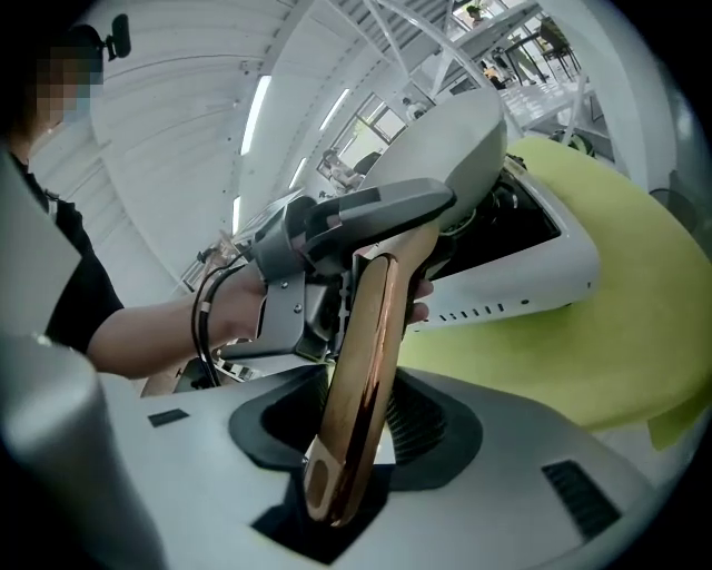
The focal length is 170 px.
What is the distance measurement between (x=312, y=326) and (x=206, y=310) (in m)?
0.104

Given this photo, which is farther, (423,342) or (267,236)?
(423,342)

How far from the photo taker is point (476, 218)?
185 millimetres

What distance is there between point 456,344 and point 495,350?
55mm

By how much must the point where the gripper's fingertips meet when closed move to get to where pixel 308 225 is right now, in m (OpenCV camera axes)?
(-0.030, -0.100, 0.021)

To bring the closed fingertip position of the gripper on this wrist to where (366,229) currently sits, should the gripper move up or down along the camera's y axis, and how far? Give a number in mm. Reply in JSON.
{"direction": "up", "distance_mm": 89}

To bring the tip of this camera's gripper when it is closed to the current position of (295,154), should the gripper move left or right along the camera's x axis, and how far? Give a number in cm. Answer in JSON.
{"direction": "left", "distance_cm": 162.1}

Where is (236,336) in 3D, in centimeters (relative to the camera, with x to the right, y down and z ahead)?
(-10.2, 4.5, 12.4)

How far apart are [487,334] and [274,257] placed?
0.813 feet

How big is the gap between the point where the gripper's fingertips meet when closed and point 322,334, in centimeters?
2.5

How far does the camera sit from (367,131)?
4252 millimetres

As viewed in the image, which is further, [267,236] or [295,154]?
[295,154]

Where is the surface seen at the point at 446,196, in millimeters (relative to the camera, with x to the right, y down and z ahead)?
(61, -58, 95)

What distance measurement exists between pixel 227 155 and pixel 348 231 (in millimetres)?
3542

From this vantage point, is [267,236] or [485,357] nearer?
[267,236]

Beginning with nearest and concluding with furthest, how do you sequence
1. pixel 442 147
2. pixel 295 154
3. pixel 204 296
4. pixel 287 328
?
pixel 287 328 < pixel 204 296 < pixel 442 147 < pixel 295 154

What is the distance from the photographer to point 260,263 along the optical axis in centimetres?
10.9

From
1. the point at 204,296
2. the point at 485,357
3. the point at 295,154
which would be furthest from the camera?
the point at 295,154

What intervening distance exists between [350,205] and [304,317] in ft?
0.263

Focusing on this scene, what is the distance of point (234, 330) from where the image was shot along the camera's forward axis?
0.122 metres

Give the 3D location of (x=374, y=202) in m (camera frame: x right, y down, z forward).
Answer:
(0.013, -0.054, 0.103)

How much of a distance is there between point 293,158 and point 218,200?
2.470 metres

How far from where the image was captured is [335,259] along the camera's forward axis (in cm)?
12.7

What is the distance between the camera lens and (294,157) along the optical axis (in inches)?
153.53

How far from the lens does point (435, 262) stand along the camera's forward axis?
148mm

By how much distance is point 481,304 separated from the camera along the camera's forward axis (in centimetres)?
14.2

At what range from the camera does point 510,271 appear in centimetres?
11.7
